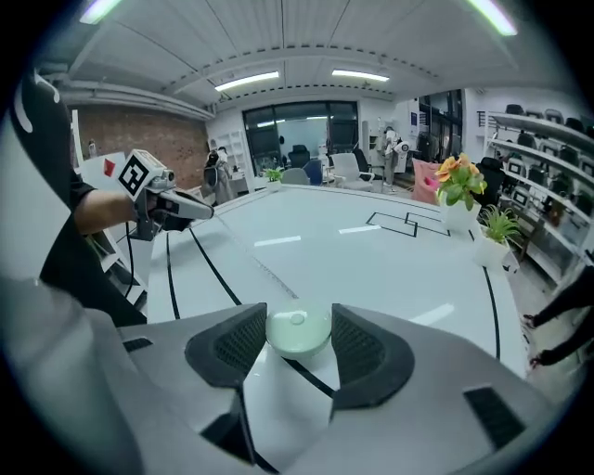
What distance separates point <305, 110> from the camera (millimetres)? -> 3388 millimetres.
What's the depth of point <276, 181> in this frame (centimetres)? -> 54.7 centimetres.
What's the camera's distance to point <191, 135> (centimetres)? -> 261.5 centimetres.
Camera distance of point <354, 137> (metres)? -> 3.825 metres.
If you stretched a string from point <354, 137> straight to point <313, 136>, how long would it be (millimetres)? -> 1351 millimetres.
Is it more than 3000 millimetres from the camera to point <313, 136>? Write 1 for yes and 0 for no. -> 1
